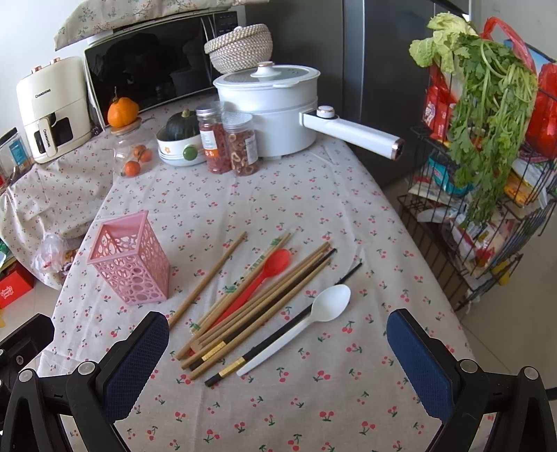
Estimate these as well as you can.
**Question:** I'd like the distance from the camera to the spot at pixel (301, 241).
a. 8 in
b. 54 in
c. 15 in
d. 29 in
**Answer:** c

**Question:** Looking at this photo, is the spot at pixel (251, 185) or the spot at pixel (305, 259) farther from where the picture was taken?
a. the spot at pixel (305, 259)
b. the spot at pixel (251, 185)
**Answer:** b

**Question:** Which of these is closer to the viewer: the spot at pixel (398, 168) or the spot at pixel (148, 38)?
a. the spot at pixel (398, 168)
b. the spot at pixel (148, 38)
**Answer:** b

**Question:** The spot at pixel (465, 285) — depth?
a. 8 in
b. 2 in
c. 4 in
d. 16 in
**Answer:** d

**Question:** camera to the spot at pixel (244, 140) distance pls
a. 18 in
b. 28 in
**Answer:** a

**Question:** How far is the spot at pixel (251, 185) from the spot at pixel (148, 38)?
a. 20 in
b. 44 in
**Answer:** a

